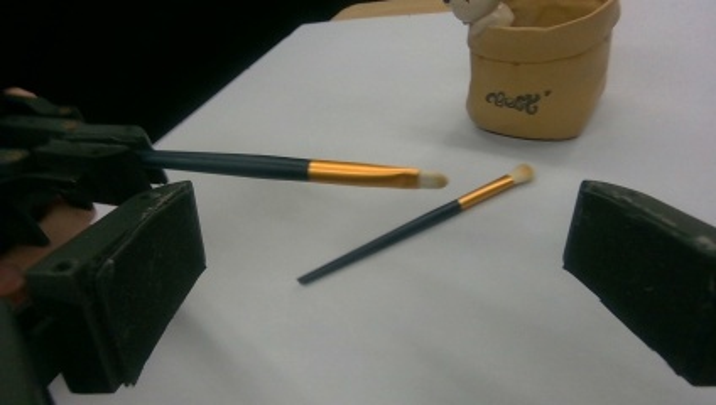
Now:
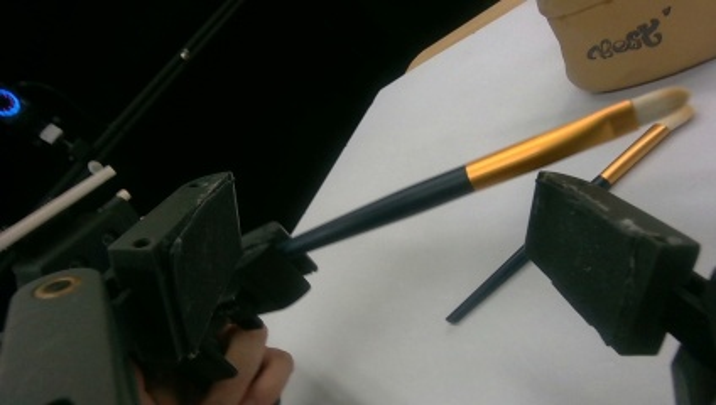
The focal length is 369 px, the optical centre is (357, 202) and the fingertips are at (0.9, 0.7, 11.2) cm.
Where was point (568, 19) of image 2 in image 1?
[484, 61]
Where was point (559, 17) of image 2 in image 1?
[479, 56]
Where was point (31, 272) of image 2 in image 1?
out of view
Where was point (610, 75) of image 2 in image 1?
[495, 120]
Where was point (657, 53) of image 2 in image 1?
[530, 120]
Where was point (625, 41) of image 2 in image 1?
[514, 100]
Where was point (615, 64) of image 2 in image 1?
[501, 114]
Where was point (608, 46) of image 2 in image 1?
[502, 98]
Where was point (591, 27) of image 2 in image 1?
[497, 77]
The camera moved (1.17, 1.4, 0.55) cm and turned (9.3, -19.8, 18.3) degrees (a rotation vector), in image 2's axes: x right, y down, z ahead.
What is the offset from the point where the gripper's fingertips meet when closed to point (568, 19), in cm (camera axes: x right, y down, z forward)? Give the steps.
In image 1: (484, 61)
Lens distortion: small
Without the rotation = (484, 61) rotated by (-9.3, 19.8, -18.3) degrees = (585, 50)
Parallax in y = 50 - 19 = 31 px
Pixels from centre = 50 - 202 = -152 px
Depth = (focal length × move down - pixels from centre × move ahead) / parallax = (369 × 1.4 - (-152) × 0.55) / 31 = (516.6 - (-83.6)) / 31 = 600.2 / 31 = 19.4 cm
Right of the camera = (x - centre x) × depth / focal length = (568 - 357) × 19.4 / 369 = 11.1 cm
Down from the camera = (y - centre y) × depth / focal length = (19 - 202) × 19.4 / 369 = -9.6 cm
From the fingertips = (right, down, depth) - fingertips = (11.1, -9.6, 19.4) - (0.9, 0.7, 11.2) = (10.2, -10.3, 8.2) cm
Between the fingers? no
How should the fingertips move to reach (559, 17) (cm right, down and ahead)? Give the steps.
In image 1: (479, 56)
Lens distortion: small
Without the rotation = (479, 56) rotated by (-9.3, 19.8, -18.3) degrees = (576, 48)
Parallax in y = 48 - 17 = 31 px
Pixels from centre = 48 - 202 = -154 px
Depth = (focal length × move down - pixels from centre × move ahead) / parallax = (369 × 1.4 - (-154) × 0.55) / 31 = (516.6 - (-84.7)) / 31 = 601.3 / 31 = 19.4 cm
Right of the camera ≈ 10.8 cm
Down from the camera ≈ -9.8 cm
From the fingertips = (right, down, depth) - fingertips = (10.8, -9.8, 19.4) - (0.9, 0.7, 11.2) = (9.9, -10.5, 8.2) cm
Between the fingers? no
